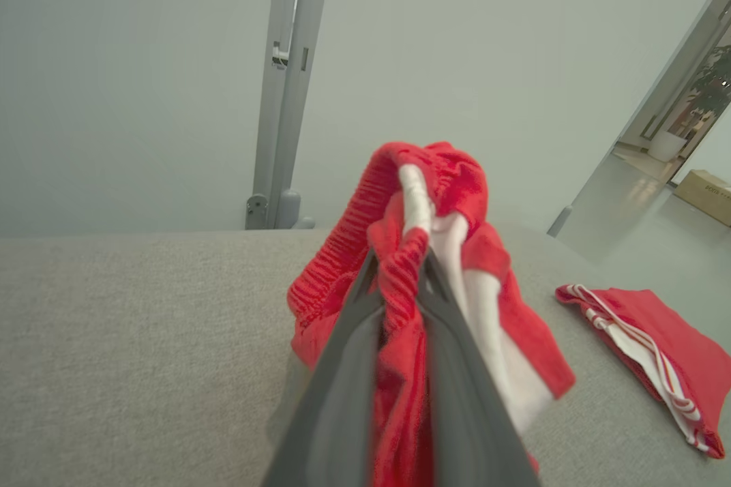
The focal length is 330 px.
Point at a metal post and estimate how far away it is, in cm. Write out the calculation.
Location: (282, 116)
Edges: (260, 111), (303, 116)
Apparent size = √((303 − 260)² + (116 − 111)²) = 43 px
True size ≈ 7.0 cm
Distance from the camera = focal length × true size ÷ apparent size = 330 × 7.0 ÷ 43 = 53.7 cm
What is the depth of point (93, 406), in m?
0.17
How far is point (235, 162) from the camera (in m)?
0.56
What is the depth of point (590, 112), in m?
0.91
